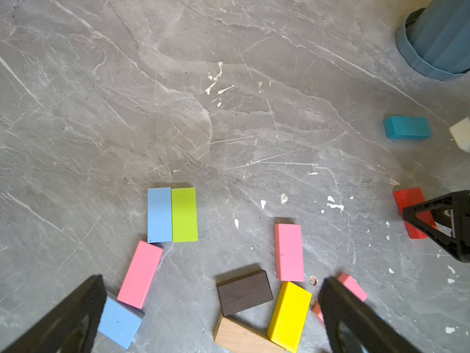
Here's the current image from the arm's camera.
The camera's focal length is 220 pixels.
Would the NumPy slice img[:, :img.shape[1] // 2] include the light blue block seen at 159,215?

yes

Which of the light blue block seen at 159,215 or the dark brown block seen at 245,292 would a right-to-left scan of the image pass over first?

the dark brown block

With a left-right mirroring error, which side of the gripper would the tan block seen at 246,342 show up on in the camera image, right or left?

left

